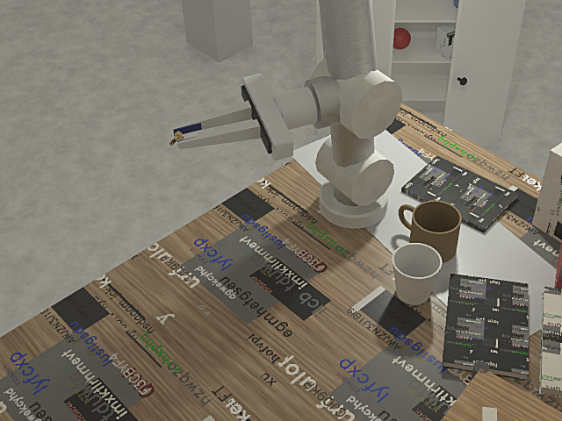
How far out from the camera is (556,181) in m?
1.412

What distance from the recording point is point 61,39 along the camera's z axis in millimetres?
3689

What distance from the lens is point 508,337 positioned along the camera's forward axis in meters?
1.302

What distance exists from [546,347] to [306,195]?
21.25 inches

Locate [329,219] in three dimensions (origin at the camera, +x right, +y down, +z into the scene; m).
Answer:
(0.091, 0.017, 1.521)

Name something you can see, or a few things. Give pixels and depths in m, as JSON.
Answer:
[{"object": "mug", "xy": [435, 222], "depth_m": 1.484}, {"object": "book", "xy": [461, 192], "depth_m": 1.563}]

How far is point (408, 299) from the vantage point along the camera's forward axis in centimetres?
136.7

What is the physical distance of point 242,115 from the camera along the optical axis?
4.031 feet

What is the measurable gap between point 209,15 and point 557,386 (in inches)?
98.50

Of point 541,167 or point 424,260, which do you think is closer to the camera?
point 424,260

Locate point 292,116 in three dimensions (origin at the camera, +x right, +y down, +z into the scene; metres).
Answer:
(0.018, -0.140, 1.210)

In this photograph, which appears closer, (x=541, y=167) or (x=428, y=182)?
(x=428, y=182)

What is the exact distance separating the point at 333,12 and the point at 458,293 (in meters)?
0.517

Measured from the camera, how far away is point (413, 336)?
1.329 metres

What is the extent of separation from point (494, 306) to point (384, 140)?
48.8 cm

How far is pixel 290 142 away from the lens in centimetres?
117.5

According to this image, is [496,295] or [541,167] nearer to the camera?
[496,295]

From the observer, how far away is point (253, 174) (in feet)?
9.686
